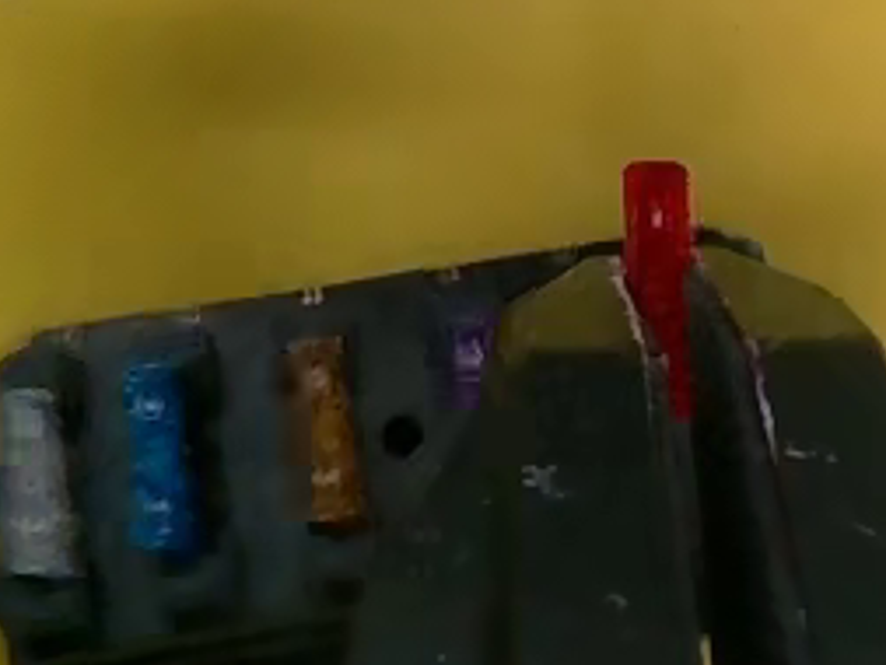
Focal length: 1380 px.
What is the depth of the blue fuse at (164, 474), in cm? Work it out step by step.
Physical size ≈ 2.1 cm
Edge pixels: (159, 365), (169, 557)
Size in the image = √((169 - 159)² + (557 - 365)²) = 192 px
Depth = focal length · physical size / size in the image = 1380 · 2.1 / 192 = 15.1 cm
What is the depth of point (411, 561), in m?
0.066
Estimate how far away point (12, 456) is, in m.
0.153
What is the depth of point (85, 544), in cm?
15.3
